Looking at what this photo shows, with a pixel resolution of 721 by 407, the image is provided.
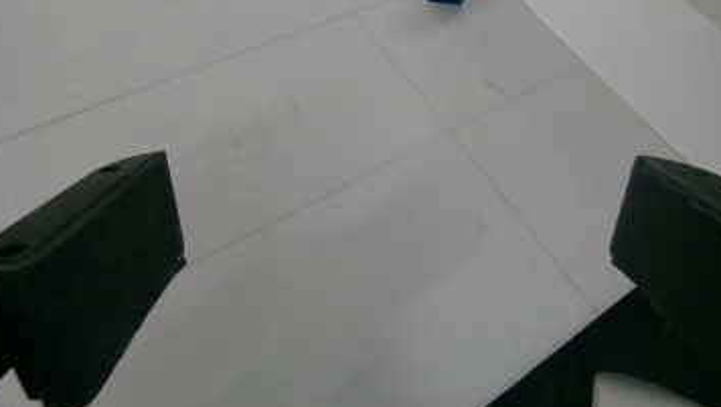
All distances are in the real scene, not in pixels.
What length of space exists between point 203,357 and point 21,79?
0.15 metres

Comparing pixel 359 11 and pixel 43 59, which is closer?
pixel 43 59

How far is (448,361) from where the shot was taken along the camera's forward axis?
0.17 m

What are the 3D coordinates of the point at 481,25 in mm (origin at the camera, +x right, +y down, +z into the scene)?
(70, -103, 254)

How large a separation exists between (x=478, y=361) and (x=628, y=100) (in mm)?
173

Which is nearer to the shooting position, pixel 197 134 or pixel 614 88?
pixel 197 134

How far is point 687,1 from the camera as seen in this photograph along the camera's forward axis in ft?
0.94

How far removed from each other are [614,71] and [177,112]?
0.779 feet

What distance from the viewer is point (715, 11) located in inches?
11.17

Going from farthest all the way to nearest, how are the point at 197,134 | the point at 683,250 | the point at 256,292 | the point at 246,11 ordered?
the point at 246,11 → the point at 197,134 → the point at 256,292 → the point at 683,250

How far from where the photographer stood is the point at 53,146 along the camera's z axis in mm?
190

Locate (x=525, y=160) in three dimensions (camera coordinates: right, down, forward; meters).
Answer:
(0.081, -0.021, 0.215)

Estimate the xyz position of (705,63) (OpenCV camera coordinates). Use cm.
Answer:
(20.9, -8.4, 26.1)

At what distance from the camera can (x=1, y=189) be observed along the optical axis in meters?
0.18

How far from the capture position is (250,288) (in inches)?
6.80

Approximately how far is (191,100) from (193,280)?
0.09m

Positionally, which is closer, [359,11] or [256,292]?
[256,292]

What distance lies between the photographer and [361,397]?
0.16 m

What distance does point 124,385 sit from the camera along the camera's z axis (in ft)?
0.50

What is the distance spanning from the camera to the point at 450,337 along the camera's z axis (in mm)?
173

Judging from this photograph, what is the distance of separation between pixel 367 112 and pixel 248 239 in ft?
0.28

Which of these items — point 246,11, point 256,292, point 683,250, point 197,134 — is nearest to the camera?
point 683,250

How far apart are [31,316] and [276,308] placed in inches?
4.64
